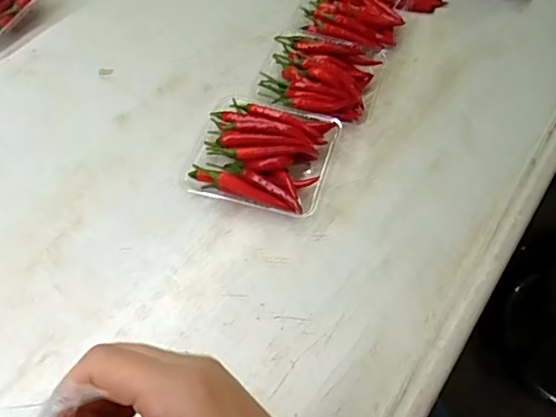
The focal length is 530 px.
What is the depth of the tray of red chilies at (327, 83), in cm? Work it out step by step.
Endpoints: (271, 58), (377, 85)
Actual span ≈ 11.5 cm
Span in the image = √((377 − 271)² + (85 − 58)²) = 109 px
Depth = focal length × actual span / span in the image = 530 × 11.5 / 109 = 55.9 cm
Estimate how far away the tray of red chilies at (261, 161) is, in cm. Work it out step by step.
Endpoints: (197, 142), (326, 172)
Actual span ≈ 12.3 cm
Span in the image = √((326 − 197)² + (172 − 142)²) = 132 px
Depth = focal length × actual span / span in the image = 530 × 12.3 / 132 = 49.4 cm
